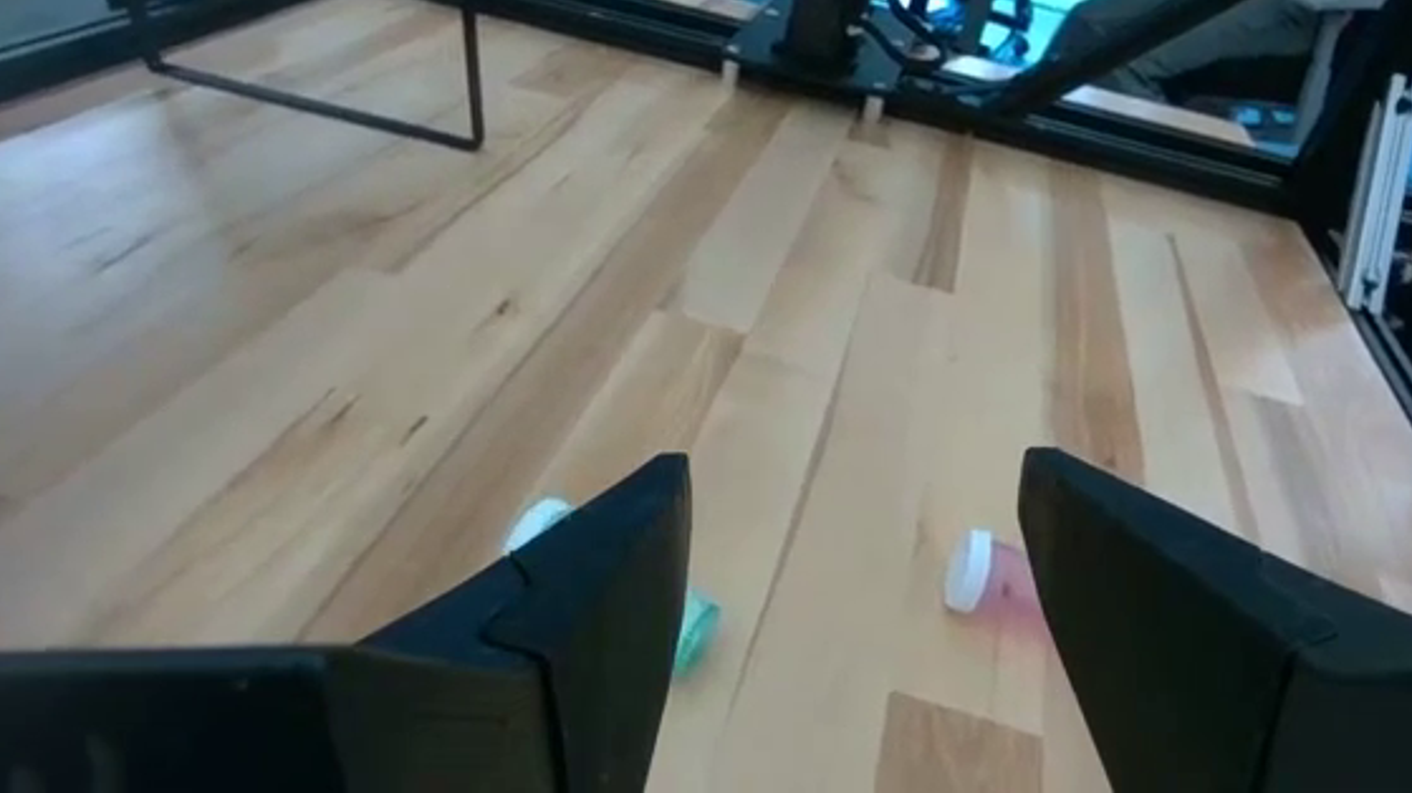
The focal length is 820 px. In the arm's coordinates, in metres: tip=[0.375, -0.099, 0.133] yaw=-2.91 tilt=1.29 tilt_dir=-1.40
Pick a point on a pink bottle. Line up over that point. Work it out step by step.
Pink bottle: at (988, 592)
Where the gripper would land: below the picture
Offset right in the picture ≈ 0.089 m
Offset up in the picture ≈ 0.097 m
Picture right, in the arm's axes = (cos(yaw), sin(yaw)) = (cos(-2.91), sin(-2.91)) = (-0.973, -0.230)
Picture up, in the arm's axes = (-sin(yaw), cos(yaw)) = (0.230, -0.973)
Move = offset right * picture right + offset up * picture up = 0.089 * (-0.973, -0.230) + 0.097 * (0.230, -0.973) = (-0.064, -0.115) m
New position = tip + move = (0.375, -0.099) + (-0.064, -0.115) = (0.311, -0.214) m
Distance to move = sqrt((-0.064)^2 + (-0.115)^2) = 0.132 m
Lined up to begin with (within 0.02 m)? 0.132 >= 0.02, so no
